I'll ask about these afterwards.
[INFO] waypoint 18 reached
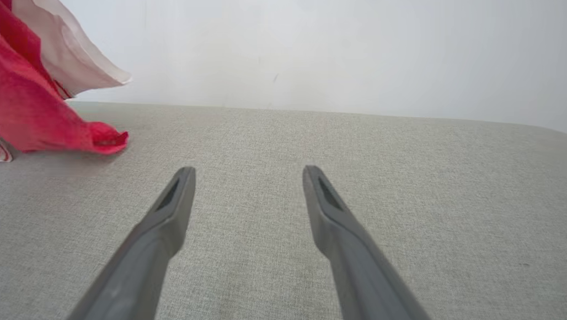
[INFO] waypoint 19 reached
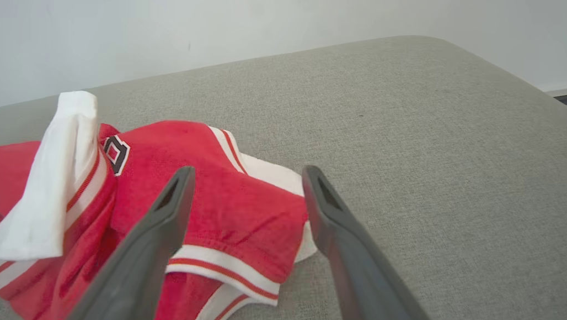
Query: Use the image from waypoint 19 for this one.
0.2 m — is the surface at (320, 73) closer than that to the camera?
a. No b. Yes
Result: a. No
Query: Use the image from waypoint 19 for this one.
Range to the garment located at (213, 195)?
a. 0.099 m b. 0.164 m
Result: b. 0.164 m
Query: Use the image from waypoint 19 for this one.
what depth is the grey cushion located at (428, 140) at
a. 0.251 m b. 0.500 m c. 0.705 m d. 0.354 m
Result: a. 0.251 m
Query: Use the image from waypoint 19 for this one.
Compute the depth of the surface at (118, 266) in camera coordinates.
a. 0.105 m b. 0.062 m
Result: b. 0.062 m
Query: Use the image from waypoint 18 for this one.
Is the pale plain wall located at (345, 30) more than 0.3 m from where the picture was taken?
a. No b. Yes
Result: b. Yes
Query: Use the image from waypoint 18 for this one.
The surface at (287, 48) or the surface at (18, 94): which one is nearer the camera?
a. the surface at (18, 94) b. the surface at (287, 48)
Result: a. the surface at (18, 94)
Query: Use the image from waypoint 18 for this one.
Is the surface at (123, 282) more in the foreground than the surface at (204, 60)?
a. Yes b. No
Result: a. Yes
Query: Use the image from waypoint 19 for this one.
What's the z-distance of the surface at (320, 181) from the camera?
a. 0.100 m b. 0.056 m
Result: a. 0.100 m
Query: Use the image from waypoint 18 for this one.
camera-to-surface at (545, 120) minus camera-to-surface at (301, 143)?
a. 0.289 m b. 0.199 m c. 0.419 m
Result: b. 0.199 m
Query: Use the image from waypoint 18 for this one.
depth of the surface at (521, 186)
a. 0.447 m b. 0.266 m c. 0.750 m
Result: b. 0.266 m
